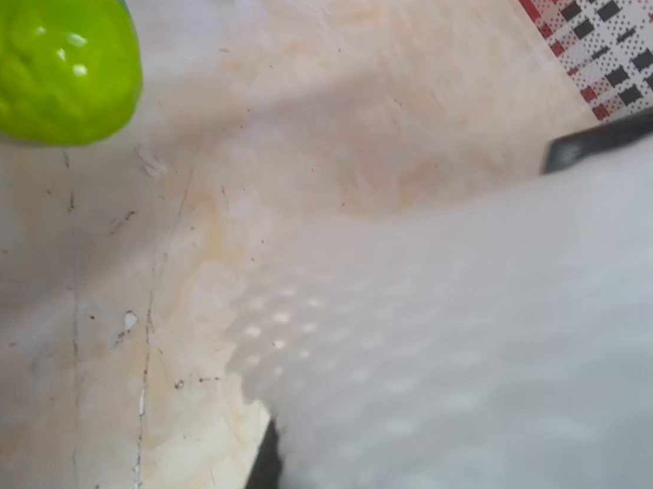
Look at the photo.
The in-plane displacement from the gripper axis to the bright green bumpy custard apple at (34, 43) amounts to 9.6 cm to the left and 7.0 cm up.
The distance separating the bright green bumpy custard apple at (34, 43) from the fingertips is 14.8 cm.
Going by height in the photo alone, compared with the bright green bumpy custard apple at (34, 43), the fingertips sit lower.
